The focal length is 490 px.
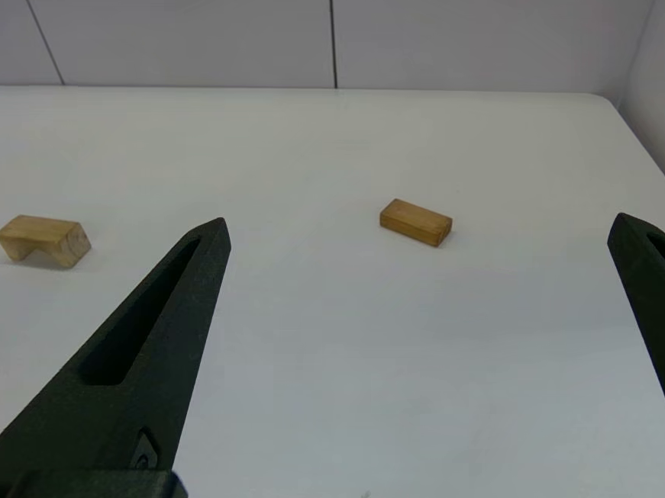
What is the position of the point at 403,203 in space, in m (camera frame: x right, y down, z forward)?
(0.066, -0.042, 0.450)

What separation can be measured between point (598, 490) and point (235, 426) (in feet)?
0.682

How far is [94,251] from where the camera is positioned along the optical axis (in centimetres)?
44.9

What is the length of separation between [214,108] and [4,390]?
0.455m

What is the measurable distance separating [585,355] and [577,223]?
15.9 centimetres

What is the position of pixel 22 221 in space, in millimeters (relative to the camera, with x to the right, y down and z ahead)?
(-255, -23, 429)

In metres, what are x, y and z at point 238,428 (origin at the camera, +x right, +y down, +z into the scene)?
(-0.055, 0.108, 0.299)

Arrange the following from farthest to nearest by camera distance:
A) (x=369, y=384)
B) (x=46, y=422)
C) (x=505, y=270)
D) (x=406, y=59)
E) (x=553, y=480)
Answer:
(x=406, y=59), (x=505, y=270), (x=369, y=384), (x=553, y=480), (x=46, y=422)

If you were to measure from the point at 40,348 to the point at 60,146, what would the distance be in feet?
1.140

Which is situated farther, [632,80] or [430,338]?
[632,80]

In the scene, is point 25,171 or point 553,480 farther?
point 25,171

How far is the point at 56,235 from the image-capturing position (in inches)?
16.29

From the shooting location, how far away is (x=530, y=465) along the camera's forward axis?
26.5 centimetres

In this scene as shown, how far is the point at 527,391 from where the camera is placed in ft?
0.992

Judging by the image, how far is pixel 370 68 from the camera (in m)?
0.660

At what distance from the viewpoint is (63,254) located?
42.0cm

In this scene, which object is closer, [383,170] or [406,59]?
[383,170]

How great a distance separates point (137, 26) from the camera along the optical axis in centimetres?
66.1

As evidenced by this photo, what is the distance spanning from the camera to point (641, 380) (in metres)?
0.301

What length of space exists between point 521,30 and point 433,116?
0.497 ft

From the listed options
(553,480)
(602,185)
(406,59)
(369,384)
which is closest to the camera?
(553,480)

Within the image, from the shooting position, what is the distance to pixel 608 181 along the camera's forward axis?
48.7 cm

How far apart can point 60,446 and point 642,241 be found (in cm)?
11.3
